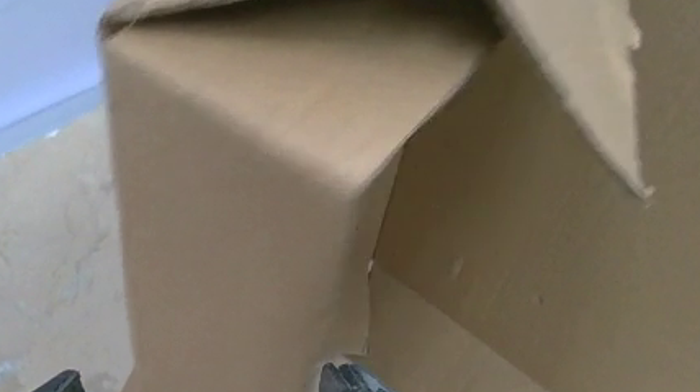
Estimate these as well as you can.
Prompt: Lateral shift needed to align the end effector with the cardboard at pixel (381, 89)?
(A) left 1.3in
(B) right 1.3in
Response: B

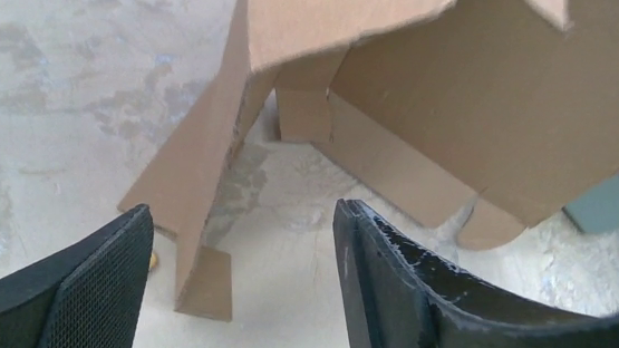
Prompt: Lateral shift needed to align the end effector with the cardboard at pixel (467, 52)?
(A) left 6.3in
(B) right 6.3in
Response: B

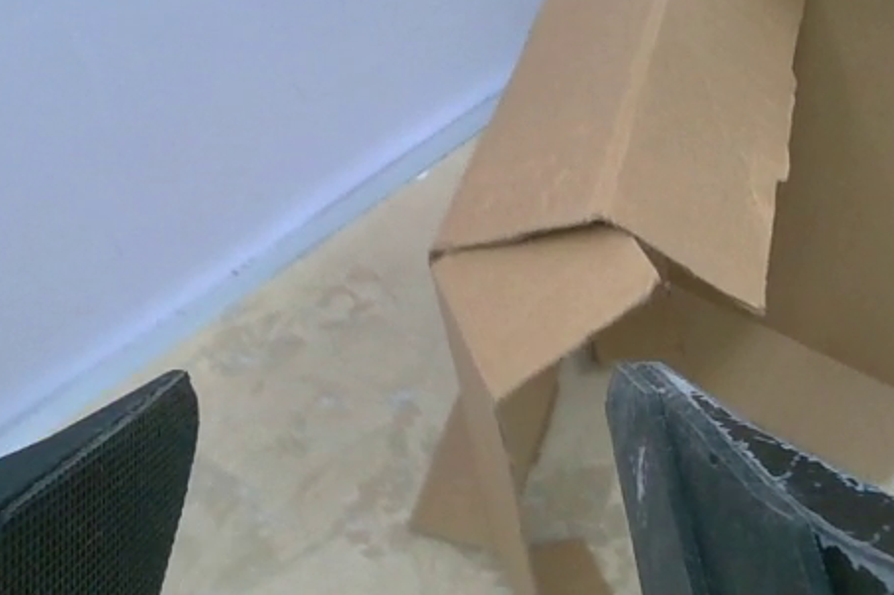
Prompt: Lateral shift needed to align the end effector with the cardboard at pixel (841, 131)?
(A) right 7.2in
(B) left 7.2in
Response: A

